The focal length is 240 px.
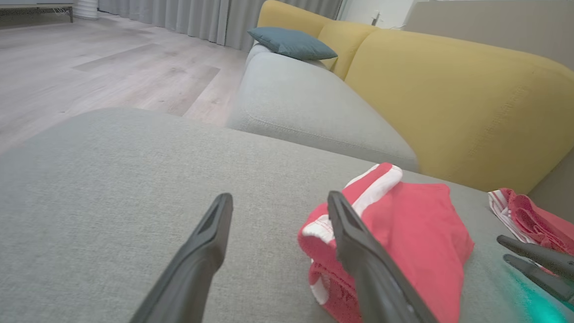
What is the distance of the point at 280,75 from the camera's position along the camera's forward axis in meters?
0.967

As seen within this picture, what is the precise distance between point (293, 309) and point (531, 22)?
1.259 meters

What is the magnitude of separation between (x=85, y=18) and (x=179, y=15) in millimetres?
1098

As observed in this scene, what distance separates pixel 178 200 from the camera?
23.9 centimetres

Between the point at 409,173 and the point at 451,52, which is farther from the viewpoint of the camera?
the point at 451,52

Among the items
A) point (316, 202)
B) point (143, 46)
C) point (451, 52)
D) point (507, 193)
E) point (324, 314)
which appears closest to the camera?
point (324, 314)

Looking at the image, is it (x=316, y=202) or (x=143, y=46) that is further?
(x=143, y=46)

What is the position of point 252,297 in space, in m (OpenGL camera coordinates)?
(-0.026, -0.105, -0.178)

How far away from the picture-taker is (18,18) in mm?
1865

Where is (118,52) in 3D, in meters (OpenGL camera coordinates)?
(-1.284, 0.837, -1.820)

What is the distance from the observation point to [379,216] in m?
0.209

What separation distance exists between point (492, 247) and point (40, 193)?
1.741ft

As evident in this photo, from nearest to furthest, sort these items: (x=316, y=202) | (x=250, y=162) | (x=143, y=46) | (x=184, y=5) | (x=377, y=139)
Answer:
(x=316, y=202)
(x=250, y=162)
(x=377, y=139)
(x=143, y=46)
(x=184, y=5)

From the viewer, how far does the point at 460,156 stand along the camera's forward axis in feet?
2.177

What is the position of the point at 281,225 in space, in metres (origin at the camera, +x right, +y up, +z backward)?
(-0.006, -0.067, -0.248)

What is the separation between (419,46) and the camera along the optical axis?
3.193 ft

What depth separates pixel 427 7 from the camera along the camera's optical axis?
1.500 m

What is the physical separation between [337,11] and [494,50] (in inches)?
124.93

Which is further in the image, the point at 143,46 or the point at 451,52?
the point at 143,46

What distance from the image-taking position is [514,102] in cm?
57.9

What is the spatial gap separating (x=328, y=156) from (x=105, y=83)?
4.693 feet

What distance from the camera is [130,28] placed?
2686 millimetres
